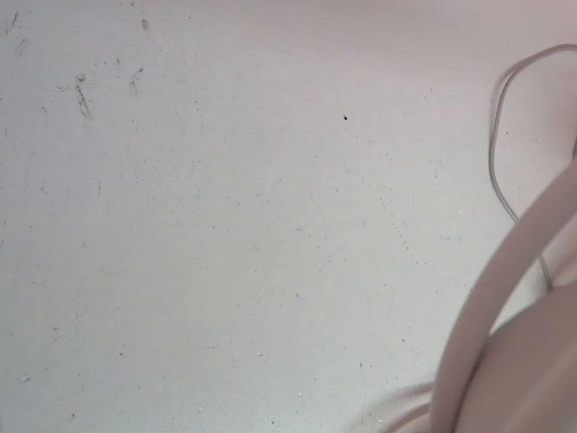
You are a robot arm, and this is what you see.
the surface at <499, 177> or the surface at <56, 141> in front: surface at <56, 141>
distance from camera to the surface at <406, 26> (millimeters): 358
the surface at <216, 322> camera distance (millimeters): 326
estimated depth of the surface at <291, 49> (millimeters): 336
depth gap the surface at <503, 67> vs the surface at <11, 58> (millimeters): 83
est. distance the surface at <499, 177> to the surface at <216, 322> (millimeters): 243
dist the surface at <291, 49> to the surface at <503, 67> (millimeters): 187
